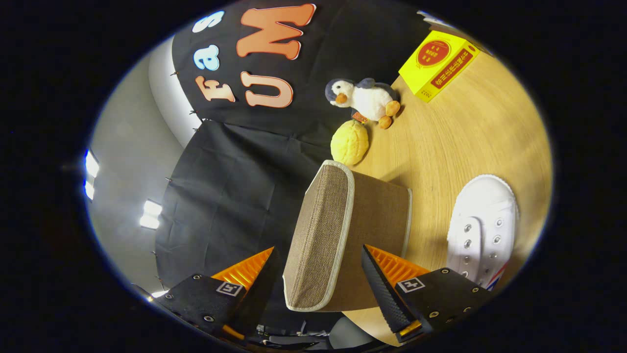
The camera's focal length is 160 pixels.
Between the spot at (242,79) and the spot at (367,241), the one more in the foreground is the spot at (367,241).
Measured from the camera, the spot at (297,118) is 94.5 centimetres away.
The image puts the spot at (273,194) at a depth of 102.4 centimetres.
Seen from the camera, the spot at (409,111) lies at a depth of 32.2 centimetres.
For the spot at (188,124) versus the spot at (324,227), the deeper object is the spot at (188,124).
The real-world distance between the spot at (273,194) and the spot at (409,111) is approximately 92.9 centimetres.
